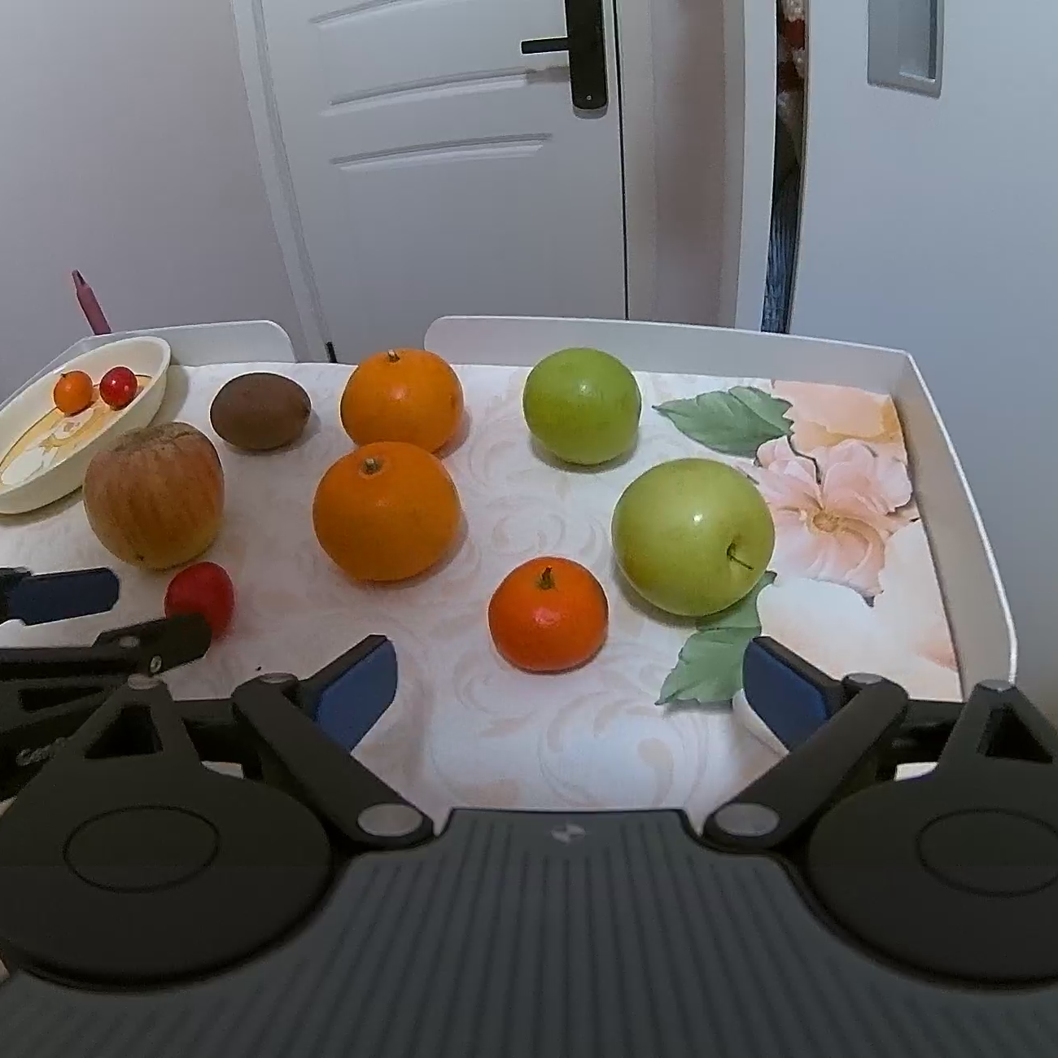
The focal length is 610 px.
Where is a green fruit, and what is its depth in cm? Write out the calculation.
Position in the image: (582, 402)
Opposite edges: (523, 406), (640, 406)
Size in pixels = 640 - 523 = 117 px
Actual size: about 5.1 cm
Distance = focal length * actual size / size in pixels = 610 * 5.1 / 117 = 26.6 cm
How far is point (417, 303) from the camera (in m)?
1.290
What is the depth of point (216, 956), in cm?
3.3
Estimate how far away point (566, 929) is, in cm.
4.3
